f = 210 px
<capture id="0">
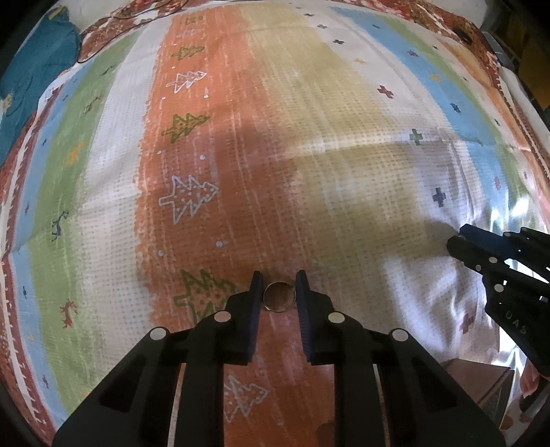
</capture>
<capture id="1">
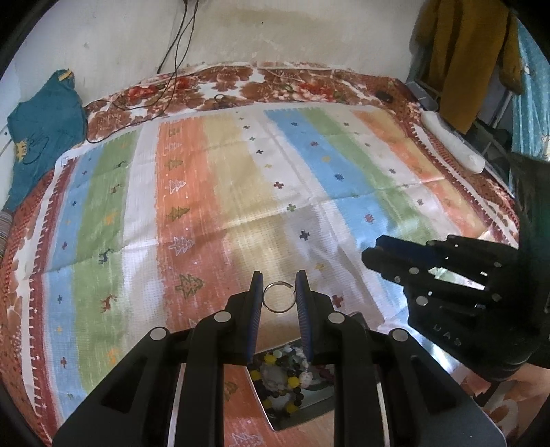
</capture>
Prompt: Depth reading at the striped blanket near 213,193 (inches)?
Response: 14.6

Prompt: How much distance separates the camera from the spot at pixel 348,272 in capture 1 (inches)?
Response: 12.2

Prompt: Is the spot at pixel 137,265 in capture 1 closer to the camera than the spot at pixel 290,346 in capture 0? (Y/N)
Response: N.

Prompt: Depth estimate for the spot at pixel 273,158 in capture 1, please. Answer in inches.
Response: 17.3

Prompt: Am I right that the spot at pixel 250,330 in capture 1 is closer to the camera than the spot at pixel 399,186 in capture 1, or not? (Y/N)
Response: Y.

